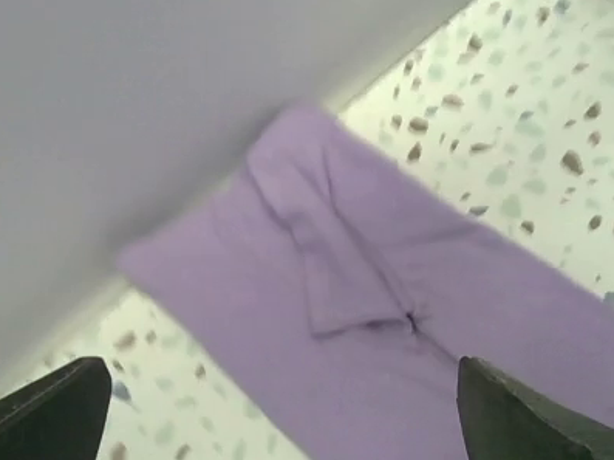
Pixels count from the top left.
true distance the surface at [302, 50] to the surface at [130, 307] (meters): 0.27
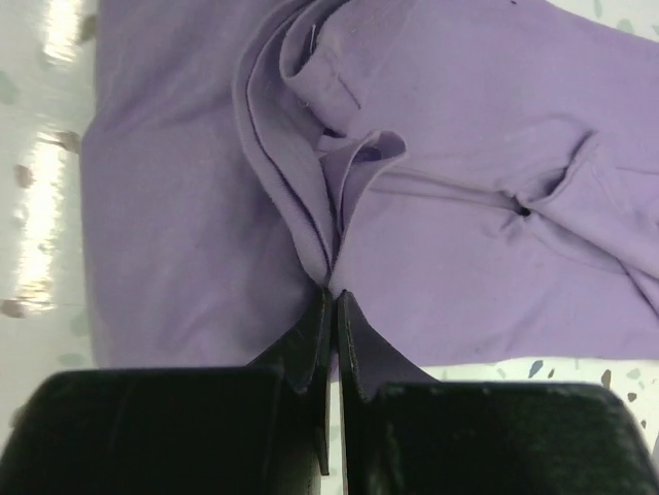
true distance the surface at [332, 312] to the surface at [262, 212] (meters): 0.08
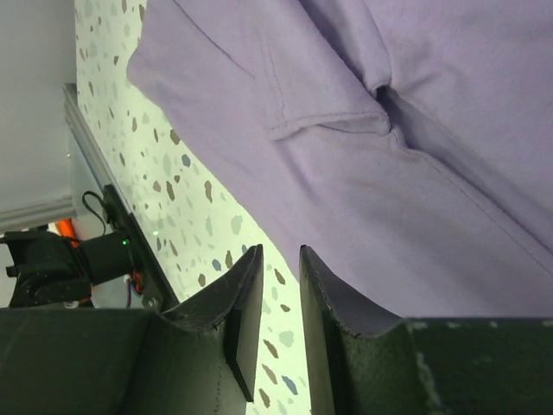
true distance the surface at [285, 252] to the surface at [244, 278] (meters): 0.13
